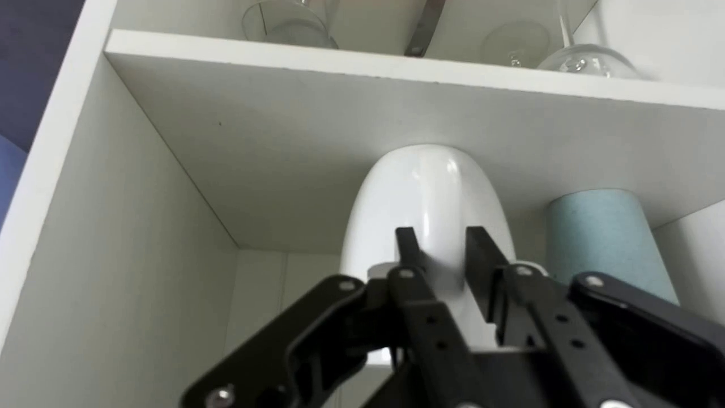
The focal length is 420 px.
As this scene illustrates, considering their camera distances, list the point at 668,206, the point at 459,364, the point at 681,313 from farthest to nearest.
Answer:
1. the point at 668,206
2. the point at 681,313
3. the point at 459,364

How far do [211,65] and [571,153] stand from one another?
7.26 inches

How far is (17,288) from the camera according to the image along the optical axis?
0.411 feet

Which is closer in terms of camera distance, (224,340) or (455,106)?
(455,106)

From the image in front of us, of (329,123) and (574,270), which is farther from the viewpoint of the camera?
(574,270)

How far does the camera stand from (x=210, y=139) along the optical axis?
0.222 meters

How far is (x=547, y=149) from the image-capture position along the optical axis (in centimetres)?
22.0

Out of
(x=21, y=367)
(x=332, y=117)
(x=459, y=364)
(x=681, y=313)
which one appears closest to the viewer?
(x=459, y=364)

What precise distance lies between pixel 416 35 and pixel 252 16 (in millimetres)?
202

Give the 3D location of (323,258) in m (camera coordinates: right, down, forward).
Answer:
(-0.042, 0.052, 0.421)

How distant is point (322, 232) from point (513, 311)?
0.834 ft

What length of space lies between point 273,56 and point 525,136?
127 millimetres

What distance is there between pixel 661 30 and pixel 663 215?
157 mm

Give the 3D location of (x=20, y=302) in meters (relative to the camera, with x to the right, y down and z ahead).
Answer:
(-0.104, 0.029, 0.125)

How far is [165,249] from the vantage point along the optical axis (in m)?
0.236

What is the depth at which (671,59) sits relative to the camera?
32.5 cm

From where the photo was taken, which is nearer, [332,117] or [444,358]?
[444,358]

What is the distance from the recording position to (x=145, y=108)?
196 millimetres

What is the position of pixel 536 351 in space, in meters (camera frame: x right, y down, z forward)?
(0.039, 0.033, 0.094)

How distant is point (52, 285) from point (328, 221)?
20.6cm

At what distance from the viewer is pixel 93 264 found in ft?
0.542

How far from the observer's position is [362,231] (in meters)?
0.202

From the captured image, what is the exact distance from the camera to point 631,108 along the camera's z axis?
0.186 m
